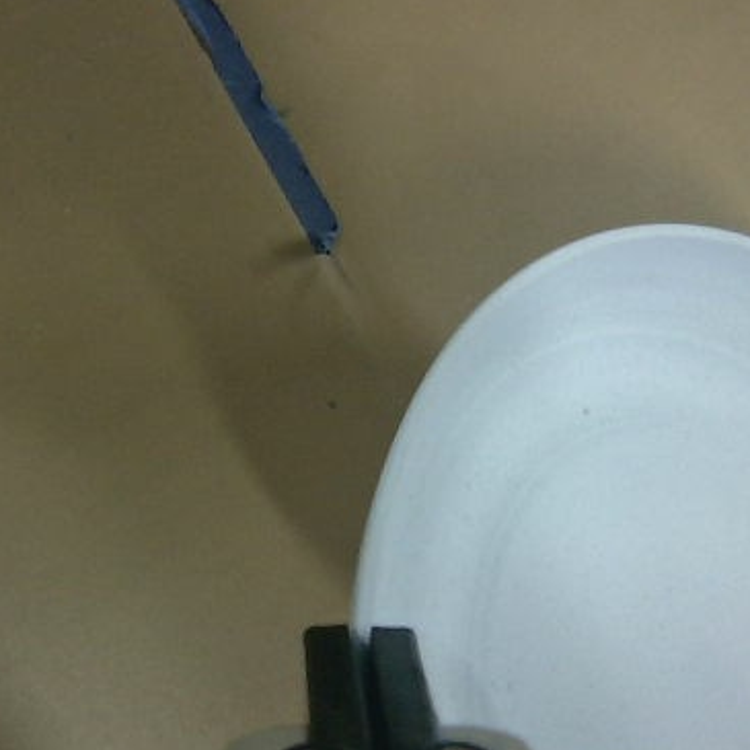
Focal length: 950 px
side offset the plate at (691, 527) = right: 7.5 centimetres
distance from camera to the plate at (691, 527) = 20.5 centimetres
